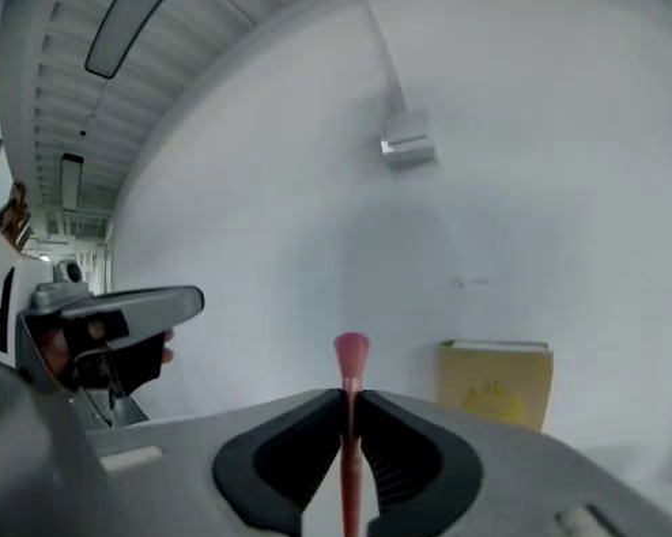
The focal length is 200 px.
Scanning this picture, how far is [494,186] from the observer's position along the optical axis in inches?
10.52

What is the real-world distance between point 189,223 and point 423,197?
757 mm

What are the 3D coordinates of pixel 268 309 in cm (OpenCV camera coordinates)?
(-15.8, 9.3, 46.7)

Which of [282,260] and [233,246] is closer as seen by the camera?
[282,260]

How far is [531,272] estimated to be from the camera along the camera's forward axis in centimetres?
23.7

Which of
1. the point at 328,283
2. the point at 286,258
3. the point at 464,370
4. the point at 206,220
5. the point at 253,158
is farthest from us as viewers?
the point at 206,220

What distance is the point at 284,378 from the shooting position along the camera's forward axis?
0.442 meters

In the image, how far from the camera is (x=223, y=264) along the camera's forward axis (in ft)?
1.818

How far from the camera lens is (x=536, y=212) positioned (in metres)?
0.234

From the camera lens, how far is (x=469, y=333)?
276 millimetres

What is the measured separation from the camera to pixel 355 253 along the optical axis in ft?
1.224

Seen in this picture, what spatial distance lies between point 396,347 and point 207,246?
1.999 feet

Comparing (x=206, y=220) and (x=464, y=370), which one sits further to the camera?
(x=206, y=220)

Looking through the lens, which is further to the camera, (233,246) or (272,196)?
(233,246)

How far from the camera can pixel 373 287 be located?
0.355 meters

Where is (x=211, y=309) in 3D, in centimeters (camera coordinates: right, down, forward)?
(-38.4, 11.8, 58.2)

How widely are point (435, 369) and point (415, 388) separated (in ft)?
0.173

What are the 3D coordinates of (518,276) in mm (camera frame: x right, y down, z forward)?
(278, 6, 246)

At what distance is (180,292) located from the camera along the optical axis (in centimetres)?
13.0

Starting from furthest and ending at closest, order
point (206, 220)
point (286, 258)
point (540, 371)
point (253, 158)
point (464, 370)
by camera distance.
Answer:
point (206, 220) > point (253, 158) > point (286, 258) > point (464, 370) > point (540, 371)

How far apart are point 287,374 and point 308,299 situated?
19.1 centimetres

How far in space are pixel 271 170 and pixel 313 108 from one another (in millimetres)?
182

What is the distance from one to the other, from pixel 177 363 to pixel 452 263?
107.0cm
